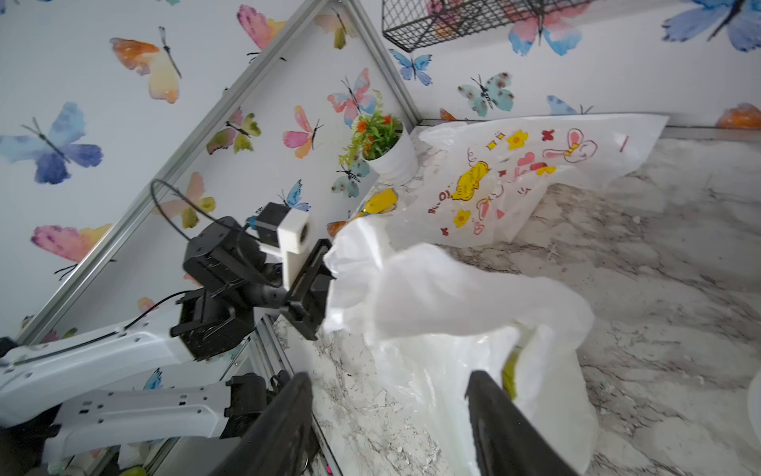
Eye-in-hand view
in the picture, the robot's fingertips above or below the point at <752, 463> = Above
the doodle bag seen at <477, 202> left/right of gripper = Right
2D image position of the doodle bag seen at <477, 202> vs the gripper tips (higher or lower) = Higher
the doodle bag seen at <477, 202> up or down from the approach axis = Down
